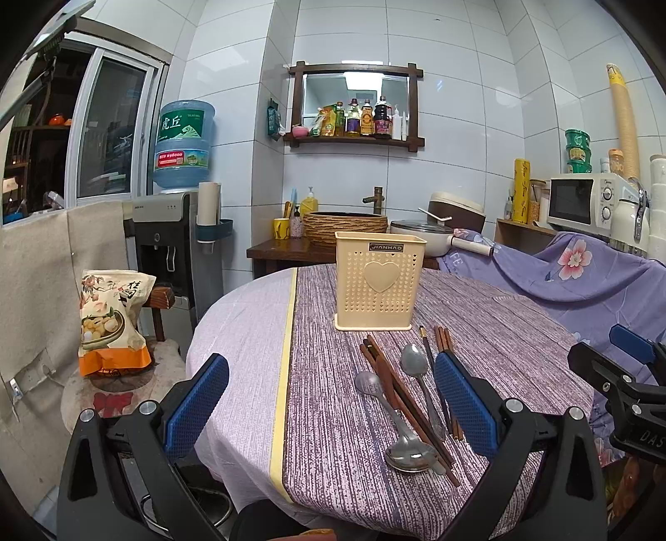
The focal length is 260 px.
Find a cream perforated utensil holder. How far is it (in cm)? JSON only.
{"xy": [378, 265], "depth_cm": 38.6}
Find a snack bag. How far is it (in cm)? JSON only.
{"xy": [114, 297], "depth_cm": 39.7}
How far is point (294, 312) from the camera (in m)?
0.479
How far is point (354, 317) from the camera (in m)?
0.418
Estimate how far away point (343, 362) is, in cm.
33.6
